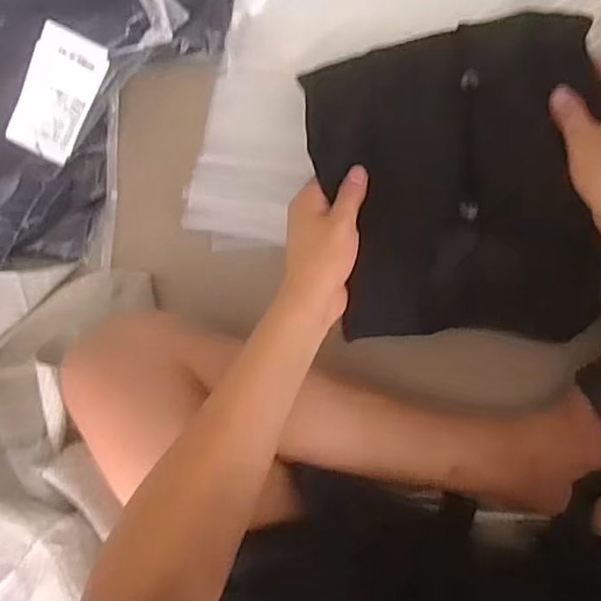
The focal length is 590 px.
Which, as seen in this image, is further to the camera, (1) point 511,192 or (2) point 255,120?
(2) point 255,120

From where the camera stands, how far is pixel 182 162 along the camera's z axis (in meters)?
0.680

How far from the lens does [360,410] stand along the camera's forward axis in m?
0.540

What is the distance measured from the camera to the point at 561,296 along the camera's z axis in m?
0.528

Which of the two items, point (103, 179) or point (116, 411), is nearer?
point (116, 411)

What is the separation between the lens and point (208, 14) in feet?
2.132

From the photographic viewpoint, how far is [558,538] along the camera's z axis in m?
0.509

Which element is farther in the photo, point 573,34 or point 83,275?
point 83,275

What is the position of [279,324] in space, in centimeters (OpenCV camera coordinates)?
(-1.6, 1.9, 47.5)

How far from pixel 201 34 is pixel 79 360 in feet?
1.235

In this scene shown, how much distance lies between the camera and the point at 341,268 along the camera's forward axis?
500 mm

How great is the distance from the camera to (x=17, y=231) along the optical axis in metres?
0.679

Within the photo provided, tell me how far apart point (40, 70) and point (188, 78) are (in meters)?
0.152

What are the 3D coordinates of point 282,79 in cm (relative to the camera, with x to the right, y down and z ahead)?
(-1.9, -25.1, 67.1)

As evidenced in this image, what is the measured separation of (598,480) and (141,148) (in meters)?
0.585

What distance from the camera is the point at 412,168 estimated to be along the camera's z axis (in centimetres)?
53.6

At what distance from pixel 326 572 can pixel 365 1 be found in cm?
58.3

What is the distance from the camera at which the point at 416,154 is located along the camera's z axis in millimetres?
538

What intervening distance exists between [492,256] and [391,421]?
17.8 centimetres

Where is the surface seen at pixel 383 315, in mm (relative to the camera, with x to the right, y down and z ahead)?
(76, 14, 534)

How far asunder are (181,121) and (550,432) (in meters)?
0.512
